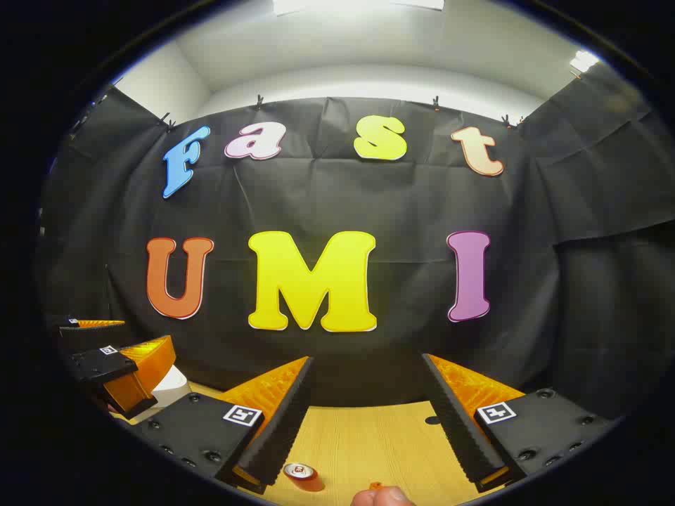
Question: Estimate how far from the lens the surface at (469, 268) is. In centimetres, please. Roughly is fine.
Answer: 57 cm

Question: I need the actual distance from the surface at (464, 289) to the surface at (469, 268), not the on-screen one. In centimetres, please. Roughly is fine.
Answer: 8 cm

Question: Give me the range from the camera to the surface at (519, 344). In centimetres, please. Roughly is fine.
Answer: 51 cm

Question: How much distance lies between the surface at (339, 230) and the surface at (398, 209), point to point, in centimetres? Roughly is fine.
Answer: 19 cm

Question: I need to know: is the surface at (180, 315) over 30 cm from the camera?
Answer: Yes

